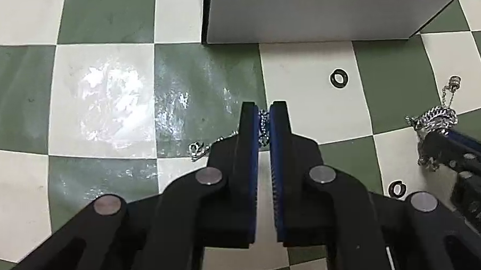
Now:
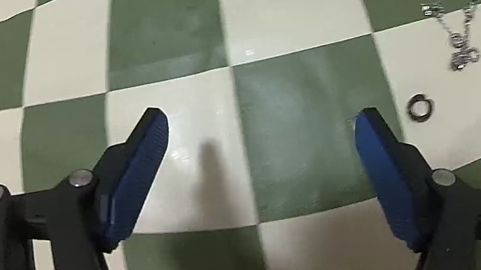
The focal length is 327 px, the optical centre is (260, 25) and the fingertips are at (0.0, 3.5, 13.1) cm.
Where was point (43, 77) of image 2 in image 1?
[72, 128]
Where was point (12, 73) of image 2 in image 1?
[30, 115]
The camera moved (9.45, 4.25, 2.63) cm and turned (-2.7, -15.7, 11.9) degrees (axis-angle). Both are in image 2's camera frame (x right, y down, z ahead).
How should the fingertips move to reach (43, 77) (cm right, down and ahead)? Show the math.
In image 1: (72, 128)
Lens distortion: too large to triangulate
Depth ≈ 18.5 cm
Right of the camera ≈ -14.8 cm
Down from the camera ≈ 3.6 cm
Offset = (right, down, depth) − fingertips = (-14.8, 3.6, 18.5) − (0.0, 3.5, 13.1) = (-14.8, 0.1, 5.4) cm
Between the fingers? no
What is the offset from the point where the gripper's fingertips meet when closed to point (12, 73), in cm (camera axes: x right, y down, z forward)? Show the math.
In image 1: (30, 115)
Lens distortion: too large to triangulate
Depth ≈ 19.1 cm
Right of the camera ≈ -18.6 cm
Down from the camera ≈ 3.6 cm
Offset = (right, down, depth) − fingertips = (-18.6, 3.6, 19.1) − (0.0, 3.5, 13.1) = (-18.6, 0.1, 6.0) cm
Between the fingers? no
